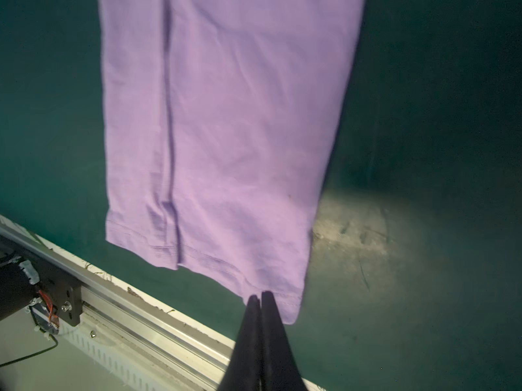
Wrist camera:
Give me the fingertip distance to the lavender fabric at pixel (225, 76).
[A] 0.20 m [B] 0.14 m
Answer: B
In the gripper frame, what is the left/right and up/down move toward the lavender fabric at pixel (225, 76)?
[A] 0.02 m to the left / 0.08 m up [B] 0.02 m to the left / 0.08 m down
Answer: A
